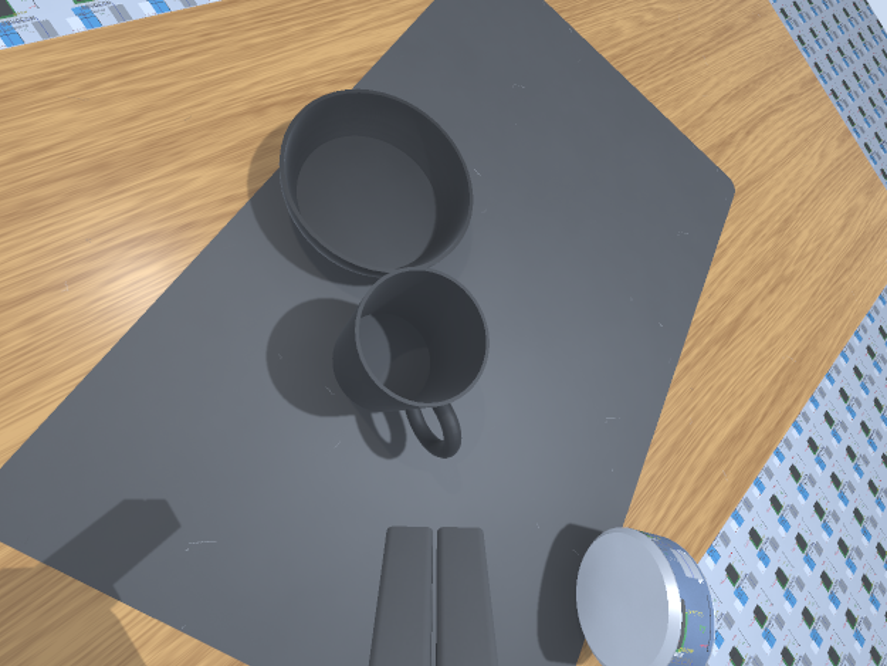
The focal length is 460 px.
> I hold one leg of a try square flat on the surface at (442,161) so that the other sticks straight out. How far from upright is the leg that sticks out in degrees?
~72°
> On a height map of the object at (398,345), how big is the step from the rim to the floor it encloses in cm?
~7.4 centimetres
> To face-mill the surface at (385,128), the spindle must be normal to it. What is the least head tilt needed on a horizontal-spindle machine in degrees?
~27°
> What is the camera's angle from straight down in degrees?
~27°
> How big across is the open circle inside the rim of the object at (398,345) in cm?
~7.0 centimetres
